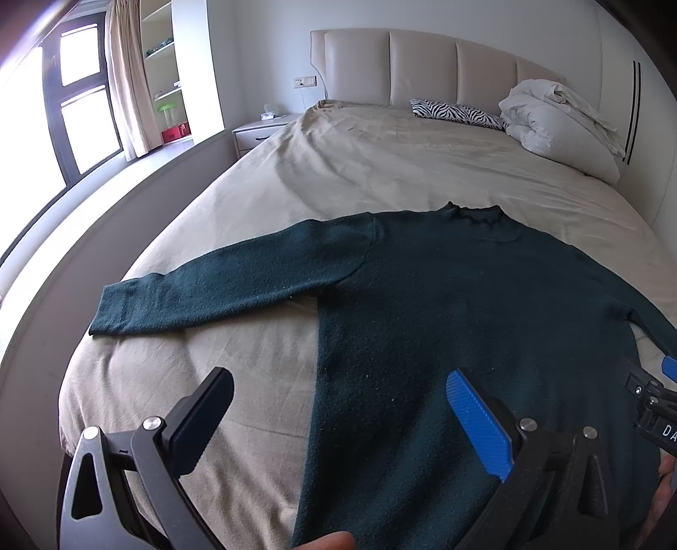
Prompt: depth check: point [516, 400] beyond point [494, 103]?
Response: no

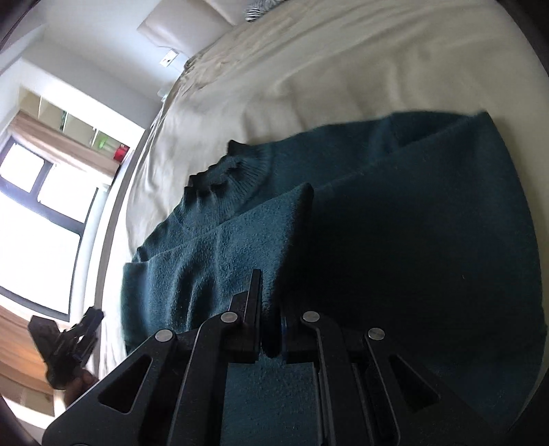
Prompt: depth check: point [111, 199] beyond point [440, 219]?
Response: yes

